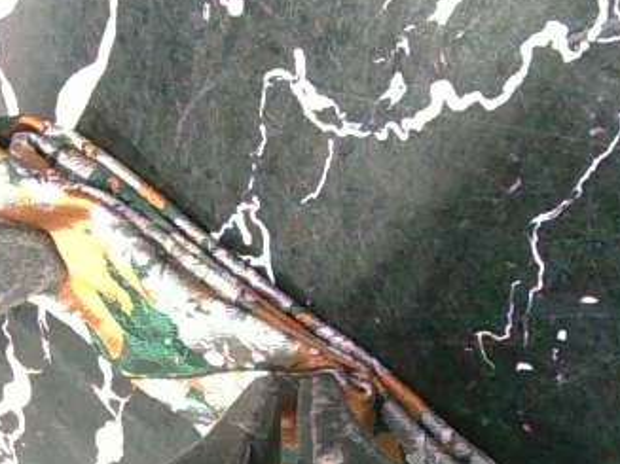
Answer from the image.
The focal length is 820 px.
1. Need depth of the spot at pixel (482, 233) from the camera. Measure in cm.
12.7
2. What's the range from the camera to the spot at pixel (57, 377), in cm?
20.7
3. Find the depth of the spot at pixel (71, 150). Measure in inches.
6.5
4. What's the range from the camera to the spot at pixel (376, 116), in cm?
13.1
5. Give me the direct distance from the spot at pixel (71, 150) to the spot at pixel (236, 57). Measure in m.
0.043
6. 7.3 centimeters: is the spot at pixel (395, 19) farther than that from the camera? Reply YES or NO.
YES.
